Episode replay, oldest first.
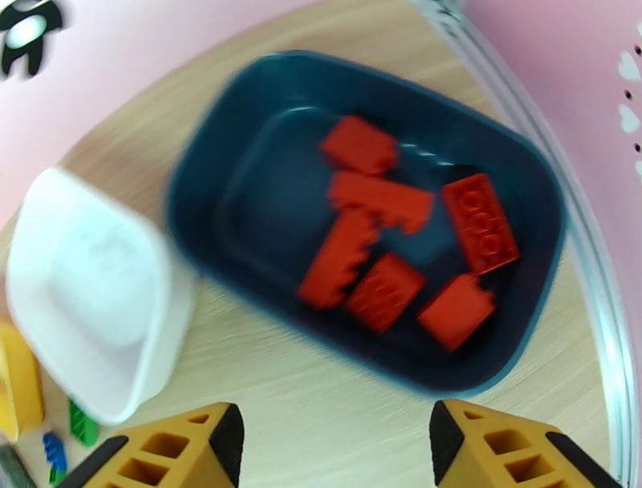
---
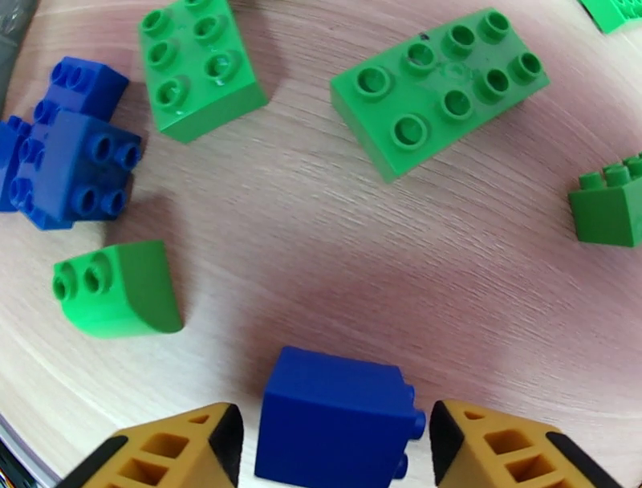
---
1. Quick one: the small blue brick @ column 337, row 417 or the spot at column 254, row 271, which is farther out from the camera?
spot at column 254, row 271
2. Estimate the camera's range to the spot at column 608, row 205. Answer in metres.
0.076
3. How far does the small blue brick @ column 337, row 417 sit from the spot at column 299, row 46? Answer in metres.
0.111
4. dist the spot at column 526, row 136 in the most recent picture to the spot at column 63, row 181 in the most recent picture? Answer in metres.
0.148
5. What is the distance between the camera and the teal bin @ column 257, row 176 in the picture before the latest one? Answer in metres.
0.259
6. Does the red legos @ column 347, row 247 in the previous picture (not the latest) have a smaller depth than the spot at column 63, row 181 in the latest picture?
no
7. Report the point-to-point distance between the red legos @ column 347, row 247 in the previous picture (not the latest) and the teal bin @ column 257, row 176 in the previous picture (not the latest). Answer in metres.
0.100
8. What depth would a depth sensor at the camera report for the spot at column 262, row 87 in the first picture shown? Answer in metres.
0.224
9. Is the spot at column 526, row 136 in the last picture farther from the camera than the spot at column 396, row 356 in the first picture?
no
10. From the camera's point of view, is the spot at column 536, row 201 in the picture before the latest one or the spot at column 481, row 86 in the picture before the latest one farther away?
spot at column 481, row 86 in the picture before the latest one
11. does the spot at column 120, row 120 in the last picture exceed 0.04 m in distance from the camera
yes
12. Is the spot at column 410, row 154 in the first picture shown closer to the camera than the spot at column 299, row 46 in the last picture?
no
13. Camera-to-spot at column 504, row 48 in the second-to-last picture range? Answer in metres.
0.277
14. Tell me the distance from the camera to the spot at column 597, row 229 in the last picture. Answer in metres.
0.086
